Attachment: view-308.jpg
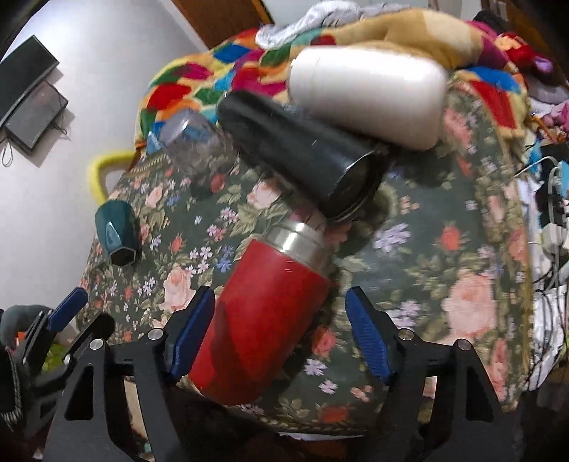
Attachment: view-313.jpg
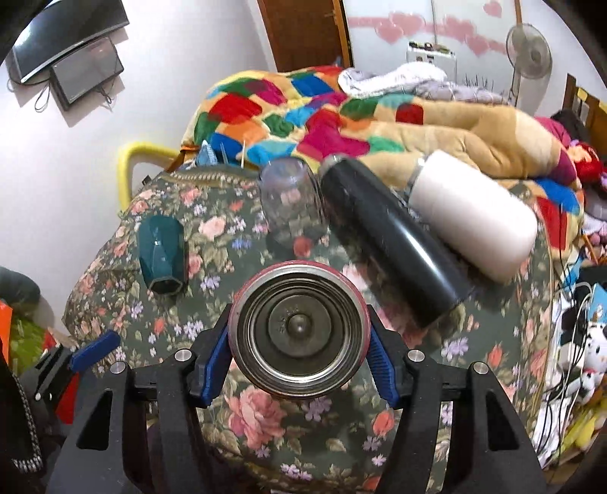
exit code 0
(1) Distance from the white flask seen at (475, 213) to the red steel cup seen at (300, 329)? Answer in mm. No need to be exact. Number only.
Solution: 180
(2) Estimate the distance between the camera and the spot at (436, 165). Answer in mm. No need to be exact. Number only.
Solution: 183
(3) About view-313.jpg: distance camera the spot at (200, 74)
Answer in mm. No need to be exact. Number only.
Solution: 1346
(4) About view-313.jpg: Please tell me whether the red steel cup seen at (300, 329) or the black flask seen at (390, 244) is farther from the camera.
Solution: black flask
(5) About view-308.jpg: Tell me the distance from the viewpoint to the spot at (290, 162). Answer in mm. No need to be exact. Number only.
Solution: 149
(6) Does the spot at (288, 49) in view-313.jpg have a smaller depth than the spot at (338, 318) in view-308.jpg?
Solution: No
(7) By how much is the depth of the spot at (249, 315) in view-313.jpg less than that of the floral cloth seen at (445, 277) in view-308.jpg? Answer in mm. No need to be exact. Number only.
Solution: 28
